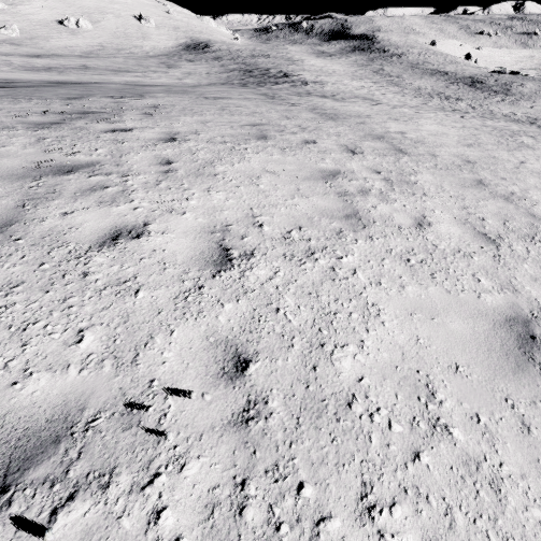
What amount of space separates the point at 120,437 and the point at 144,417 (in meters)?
0.15

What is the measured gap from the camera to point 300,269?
3.67 meters

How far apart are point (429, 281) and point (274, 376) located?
2.30 metres

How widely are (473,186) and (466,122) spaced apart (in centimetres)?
1837

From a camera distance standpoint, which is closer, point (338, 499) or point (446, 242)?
point (338, 499)

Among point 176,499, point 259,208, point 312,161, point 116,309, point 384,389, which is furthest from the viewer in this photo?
point 312,161

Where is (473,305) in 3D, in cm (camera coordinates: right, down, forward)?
(220, 38, 357)

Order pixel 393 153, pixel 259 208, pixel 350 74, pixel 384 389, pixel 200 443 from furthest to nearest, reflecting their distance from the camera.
pixel 350 74
pixel 393 153
pixel 259 208
pixel 384 389
pixel 200 443

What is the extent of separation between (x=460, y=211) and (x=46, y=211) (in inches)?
248

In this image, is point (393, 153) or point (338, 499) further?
point (393, 153)

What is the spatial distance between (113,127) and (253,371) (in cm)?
646

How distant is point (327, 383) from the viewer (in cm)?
255

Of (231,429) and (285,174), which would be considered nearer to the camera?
(231,429)

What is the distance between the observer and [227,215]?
441 centimetres

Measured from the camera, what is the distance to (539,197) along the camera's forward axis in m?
7.56

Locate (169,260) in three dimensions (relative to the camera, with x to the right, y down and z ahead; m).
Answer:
(-0.99, -0.11, 3.49)

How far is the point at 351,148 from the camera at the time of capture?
8.45 metres

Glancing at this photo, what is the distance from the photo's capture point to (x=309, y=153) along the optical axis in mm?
7263

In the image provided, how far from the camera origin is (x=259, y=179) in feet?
18.3

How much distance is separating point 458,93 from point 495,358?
204ft

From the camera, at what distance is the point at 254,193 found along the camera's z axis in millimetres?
5097

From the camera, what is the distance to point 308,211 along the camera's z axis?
486 centimetres

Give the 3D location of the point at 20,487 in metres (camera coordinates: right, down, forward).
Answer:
(-1.21, 1.06, 1.86)
